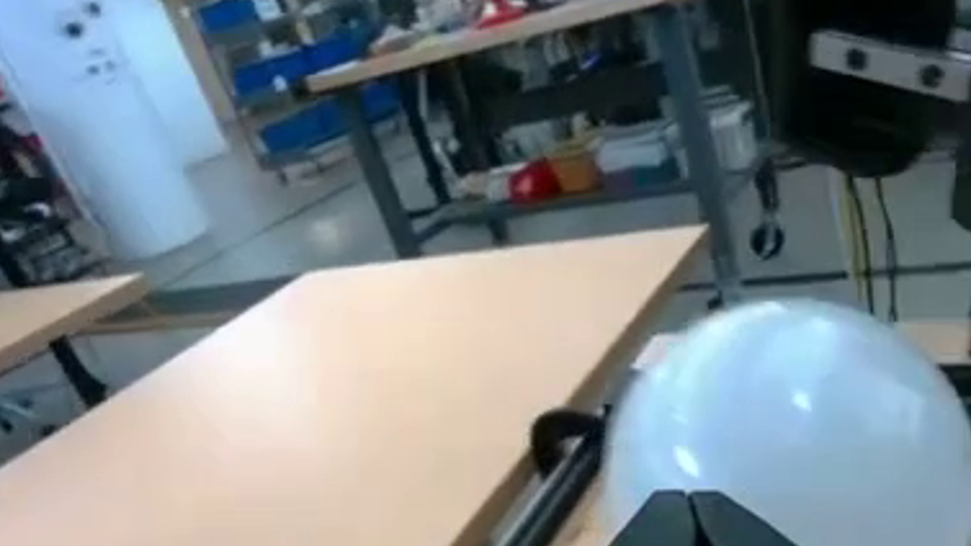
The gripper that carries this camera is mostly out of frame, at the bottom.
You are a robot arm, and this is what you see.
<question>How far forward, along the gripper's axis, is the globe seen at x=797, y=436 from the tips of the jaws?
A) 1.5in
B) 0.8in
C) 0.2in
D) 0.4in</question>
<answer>B)</answer>
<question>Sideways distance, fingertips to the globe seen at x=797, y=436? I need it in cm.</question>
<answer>right 1.8cm</answer>
